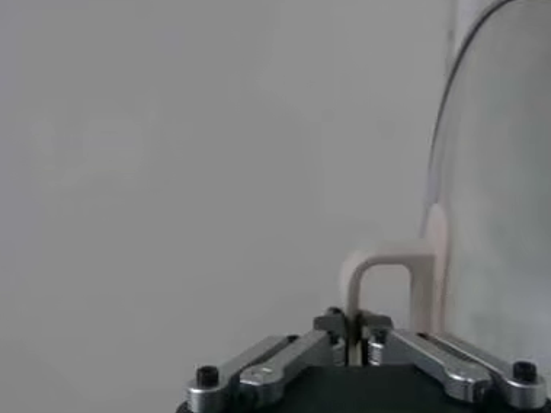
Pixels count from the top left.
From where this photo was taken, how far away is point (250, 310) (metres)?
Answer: Roughly 0.631 metres
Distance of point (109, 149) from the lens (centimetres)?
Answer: Roughly 58.6 centimetres
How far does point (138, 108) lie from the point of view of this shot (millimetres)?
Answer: Roughly 574 millimetres
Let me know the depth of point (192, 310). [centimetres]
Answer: Roughly 63.4 centimetres
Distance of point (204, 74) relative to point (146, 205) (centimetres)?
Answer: Roughly 17.3 centimetres
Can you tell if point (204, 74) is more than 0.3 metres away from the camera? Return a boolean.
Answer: True
